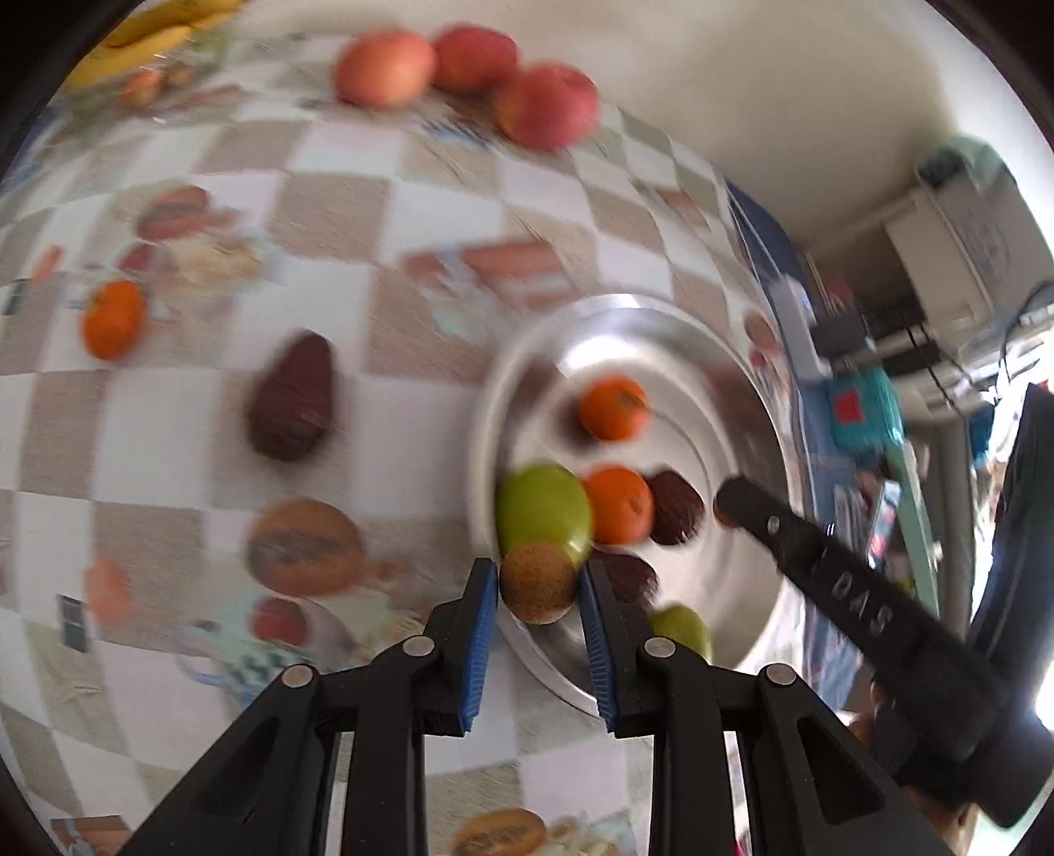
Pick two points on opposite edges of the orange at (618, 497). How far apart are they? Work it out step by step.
Real size ≈ 3.7 cm
Opposite edges: (613, 465), (627, 544)
Size in the image = √((627 − 613)² + (544 − 465)²) = 80 px
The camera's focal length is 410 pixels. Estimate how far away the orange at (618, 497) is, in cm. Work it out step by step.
Distance from the camera = focal length × real size ÷ size in the image = 410 × 3.7 ÷ 80 = 19.0 cm
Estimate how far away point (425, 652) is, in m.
0.073
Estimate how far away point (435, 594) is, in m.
0.163
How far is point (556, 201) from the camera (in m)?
0.229
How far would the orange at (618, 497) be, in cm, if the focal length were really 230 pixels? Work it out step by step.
Distance from the camera = focal length × real size ÷ size in the image = 230 × 3.7 ÷ 80 = 10.6 cm
